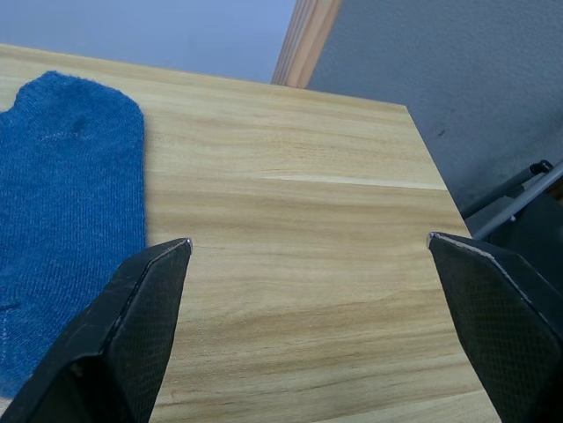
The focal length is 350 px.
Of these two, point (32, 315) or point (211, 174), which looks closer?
point (32, 315)

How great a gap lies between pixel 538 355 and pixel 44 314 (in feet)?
0.55

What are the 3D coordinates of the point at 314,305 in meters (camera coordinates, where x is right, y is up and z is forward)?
(0.017, -0.049, 0.175)

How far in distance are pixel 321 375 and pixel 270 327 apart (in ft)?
0.10

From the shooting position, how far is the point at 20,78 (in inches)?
8.67

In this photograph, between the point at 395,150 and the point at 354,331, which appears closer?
the point at 354,331

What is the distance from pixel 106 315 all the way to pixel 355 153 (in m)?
0.23

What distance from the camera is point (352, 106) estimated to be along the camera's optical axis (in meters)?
0.31

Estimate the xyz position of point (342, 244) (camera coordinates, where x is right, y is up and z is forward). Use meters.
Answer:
(0.036, -0.021, 0.205)

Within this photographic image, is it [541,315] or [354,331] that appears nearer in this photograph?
[541,315]

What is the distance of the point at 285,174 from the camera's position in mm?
232

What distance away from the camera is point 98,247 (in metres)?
0.17

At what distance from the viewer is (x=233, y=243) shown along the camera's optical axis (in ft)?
0.61

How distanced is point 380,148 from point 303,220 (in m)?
0.11

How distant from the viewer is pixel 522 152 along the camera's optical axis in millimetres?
819

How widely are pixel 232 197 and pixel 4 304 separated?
0.12m

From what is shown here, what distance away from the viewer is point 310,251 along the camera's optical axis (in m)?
0.20

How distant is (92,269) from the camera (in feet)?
0.53

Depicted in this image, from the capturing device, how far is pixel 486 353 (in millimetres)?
78

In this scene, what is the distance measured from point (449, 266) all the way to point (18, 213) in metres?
0.19

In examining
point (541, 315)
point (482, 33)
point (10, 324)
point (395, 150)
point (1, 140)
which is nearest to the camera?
point (541, 315)

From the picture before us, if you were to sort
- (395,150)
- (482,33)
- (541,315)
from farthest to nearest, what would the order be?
1. (482,33)
2. (395,150)
3. (541,315)

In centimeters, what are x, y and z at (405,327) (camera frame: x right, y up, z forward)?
(6.5, -6.1, 17.8)
